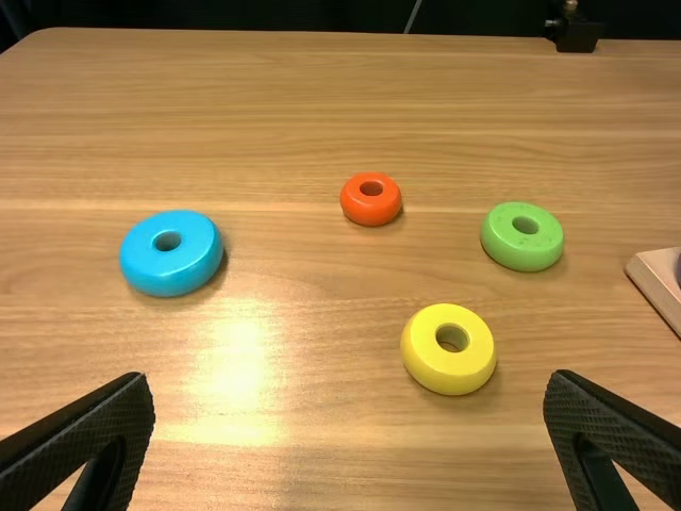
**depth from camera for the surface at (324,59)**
around 0.487 m

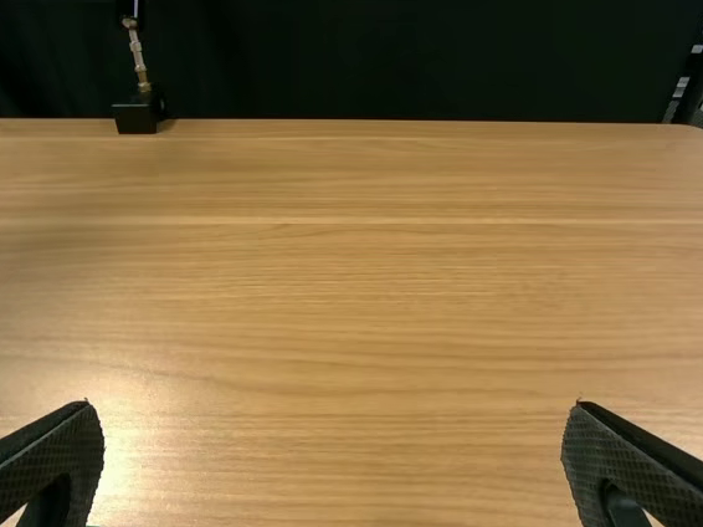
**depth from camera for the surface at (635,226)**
around 0.426 m

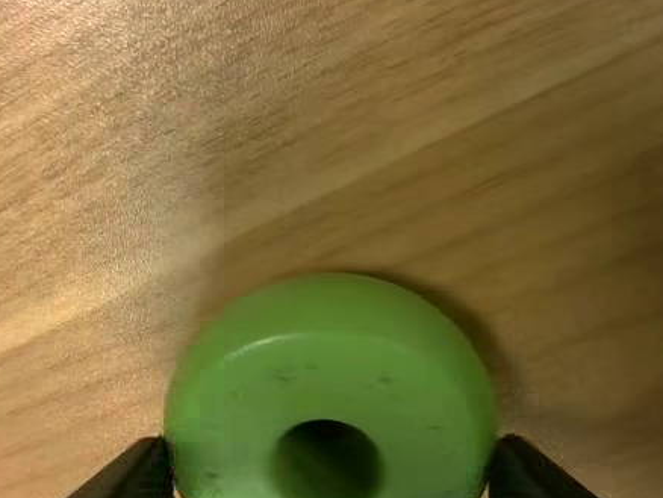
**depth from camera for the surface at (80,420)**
around 0.111 m

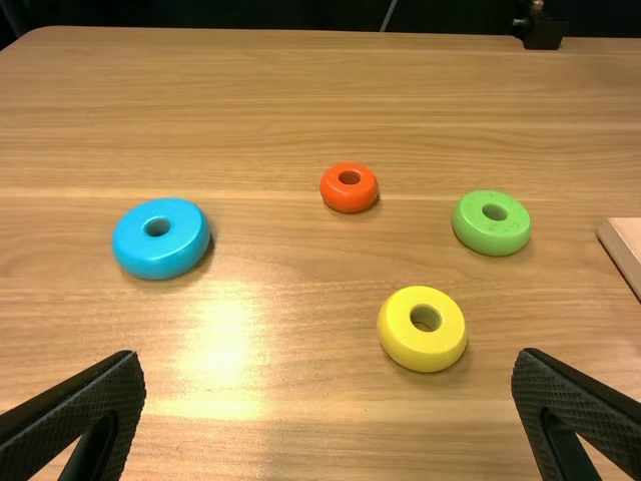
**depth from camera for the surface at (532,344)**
around 0.222 m

